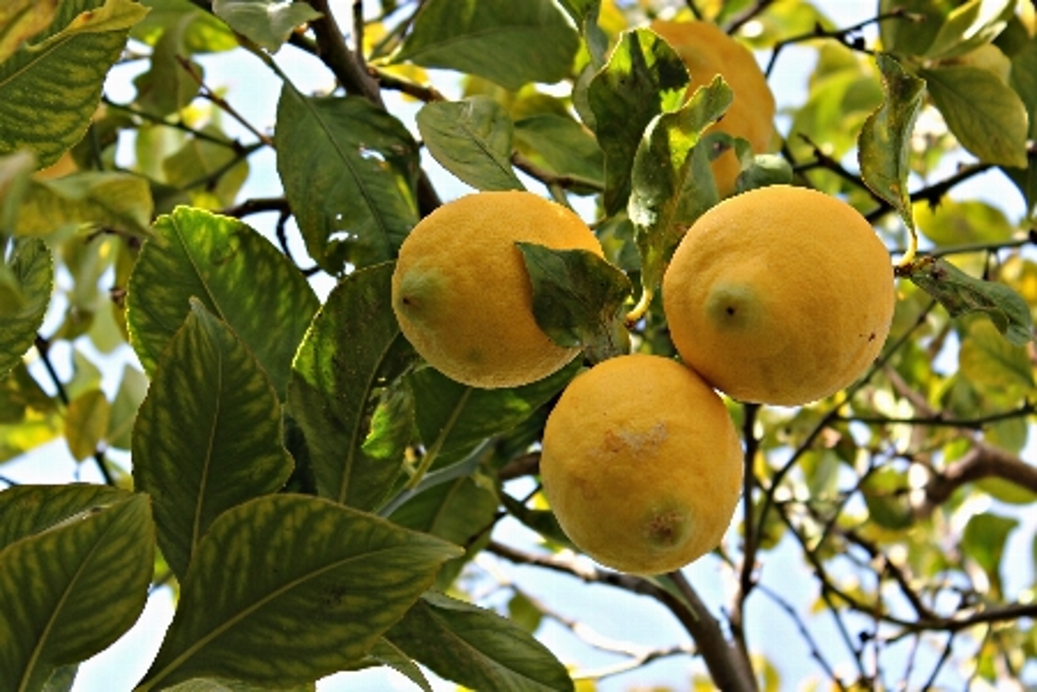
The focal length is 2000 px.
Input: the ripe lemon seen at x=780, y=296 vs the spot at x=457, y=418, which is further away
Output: spot at x=457, y=418
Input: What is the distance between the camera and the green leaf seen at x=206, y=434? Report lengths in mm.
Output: 626
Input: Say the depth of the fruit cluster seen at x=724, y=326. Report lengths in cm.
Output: 58.3
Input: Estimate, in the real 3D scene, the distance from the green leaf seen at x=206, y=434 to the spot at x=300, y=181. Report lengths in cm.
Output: 17.8
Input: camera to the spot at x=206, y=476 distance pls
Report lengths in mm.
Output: 630
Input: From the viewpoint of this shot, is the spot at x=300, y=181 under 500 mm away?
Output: No.
